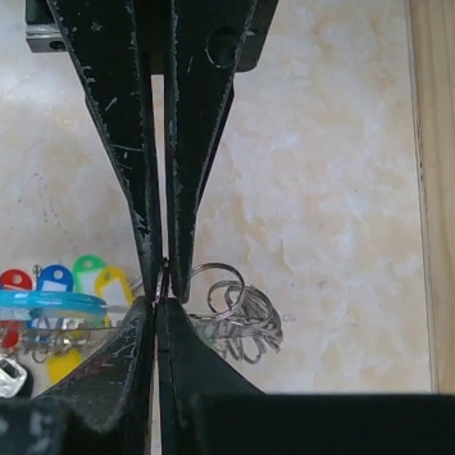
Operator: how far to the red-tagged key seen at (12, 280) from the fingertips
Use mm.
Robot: 191 mm, roughly.
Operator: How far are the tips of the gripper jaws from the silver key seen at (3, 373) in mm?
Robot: My estimate: 188 mm.
